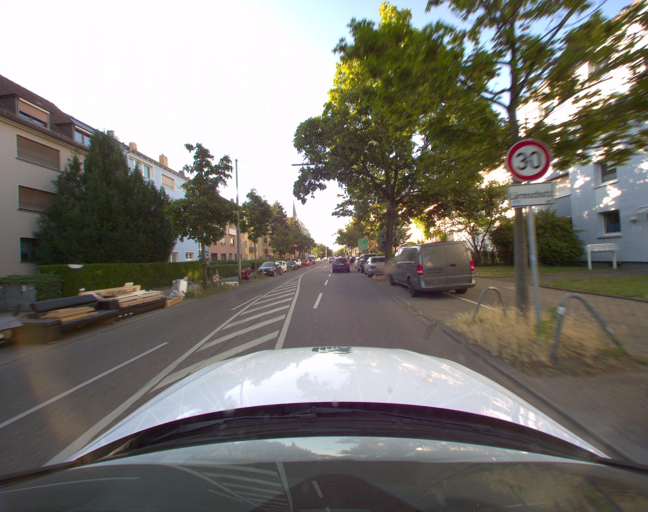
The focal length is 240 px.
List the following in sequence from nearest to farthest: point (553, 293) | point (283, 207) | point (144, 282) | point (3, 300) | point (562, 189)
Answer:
point (553, 293) → point (3, 300) → point (144, 282) → point (562, 189) → point (283, 207)

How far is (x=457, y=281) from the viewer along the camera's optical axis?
7.74 meters

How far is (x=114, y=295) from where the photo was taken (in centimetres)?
763

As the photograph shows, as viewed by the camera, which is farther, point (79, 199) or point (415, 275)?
point (79, 199)

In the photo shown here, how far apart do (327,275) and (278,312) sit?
12770mm

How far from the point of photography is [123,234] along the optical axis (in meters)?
15.0

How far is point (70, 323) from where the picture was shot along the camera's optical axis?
5986 mm

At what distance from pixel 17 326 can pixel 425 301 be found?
1009 cm

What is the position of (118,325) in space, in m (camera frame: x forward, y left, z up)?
(7.01, 6.08, -2.01)

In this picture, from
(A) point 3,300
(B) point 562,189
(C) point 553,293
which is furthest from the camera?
(B) point 562,189

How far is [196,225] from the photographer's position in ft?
42.7

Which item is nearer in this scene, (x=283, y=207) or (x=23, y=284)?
(x=23, y=284)

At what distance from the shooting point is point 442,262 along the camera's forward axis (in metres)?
7.76

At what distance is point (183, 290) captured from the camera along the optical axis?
11342 mm

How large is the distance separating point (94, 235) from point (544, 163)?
774 inches

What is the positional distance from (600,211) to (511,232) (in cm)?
405

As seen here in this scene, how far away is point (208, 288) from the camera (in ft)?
44.4

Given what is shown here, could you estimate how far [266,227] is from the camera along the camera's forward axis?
76.5 feet

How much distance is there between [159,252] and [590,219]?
27301 millimetres

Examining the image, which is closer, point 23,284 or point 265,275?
point 23,284

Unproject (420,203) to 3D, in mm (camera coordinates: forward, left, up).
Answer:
(13908, -5272, 2867)

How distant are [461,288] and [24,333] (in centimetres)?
1184

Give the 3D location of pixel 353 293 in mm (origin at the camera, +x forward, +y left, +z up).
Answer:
(9727, -1002, -1556)
